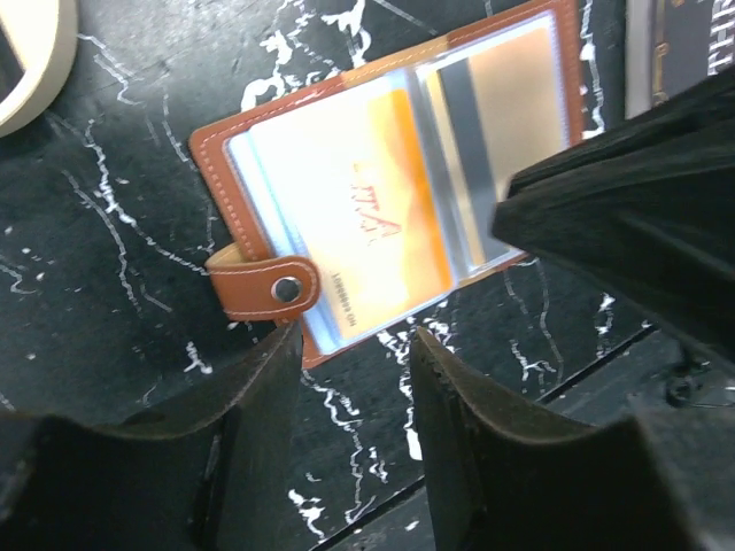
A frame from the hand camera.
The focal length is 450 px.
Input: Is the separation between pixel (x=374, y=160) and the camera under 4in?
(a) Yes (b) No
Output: b
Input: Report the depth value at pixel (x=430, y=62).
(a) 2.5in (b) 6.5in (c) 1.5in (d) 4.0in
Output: b
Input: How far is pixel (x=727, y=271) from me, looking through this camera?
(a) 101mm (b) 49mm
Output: a
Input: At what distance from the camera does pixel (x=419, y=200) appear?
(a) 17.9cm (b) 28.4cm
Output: a
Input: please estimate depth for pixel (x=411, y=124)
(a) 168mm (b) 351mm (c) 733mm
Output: a
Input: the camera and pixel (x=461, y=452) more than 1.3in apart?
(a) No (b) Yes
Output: b
